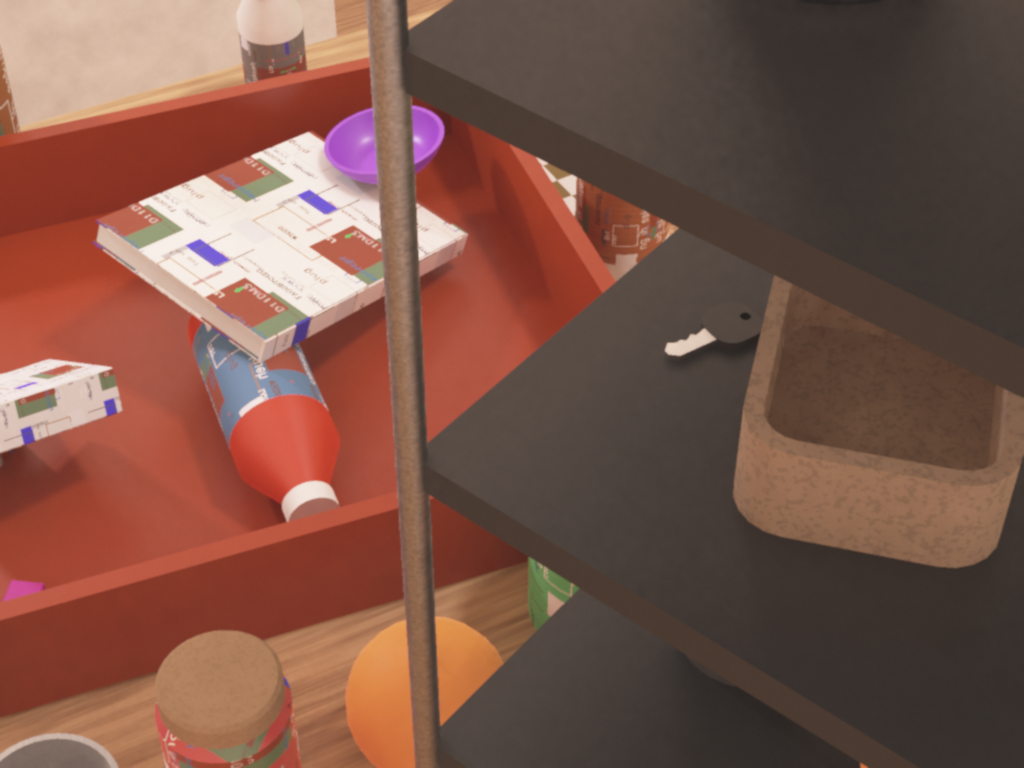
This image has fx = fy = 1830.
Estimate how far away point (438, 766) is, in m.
0.74
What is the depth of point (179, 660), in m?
0.80
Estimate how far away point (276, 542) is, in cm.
94.3
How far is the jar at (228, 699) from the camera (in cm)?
80.0
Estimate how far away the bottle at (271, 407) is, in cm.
104.8
